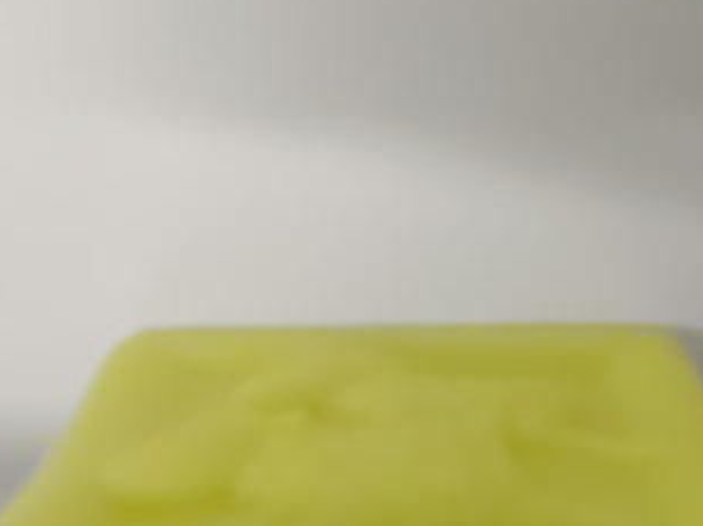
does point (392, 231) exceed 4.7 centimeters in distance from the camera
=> yes
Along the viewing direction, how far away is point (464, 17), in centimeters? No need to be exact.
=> 11 centimeters
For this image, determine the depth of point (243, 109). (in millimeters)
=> 112 millimeters
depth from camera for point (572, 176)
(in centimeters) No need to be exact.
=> 11 centimeters
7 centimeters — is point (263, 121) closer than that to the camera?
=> no
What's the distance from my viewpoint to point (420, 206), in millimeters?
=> 113 millimeters
